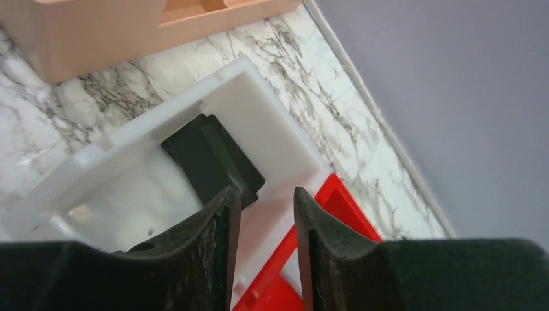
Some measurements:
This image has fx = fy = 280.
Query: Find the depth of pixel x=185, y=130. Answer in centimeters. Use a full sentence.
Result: Along the camera's viewing axis, pixel x=185, y=130 is 24.9 cm out.
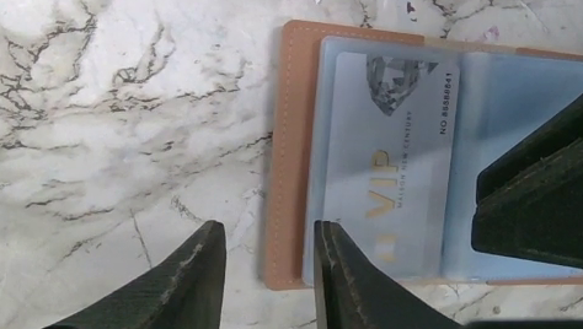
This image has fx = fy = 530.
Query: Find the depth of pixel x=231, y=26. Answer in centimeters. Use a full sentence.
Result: Along the camera's viewing axis, pixel x=231, y=26 is 19.9 cm out.
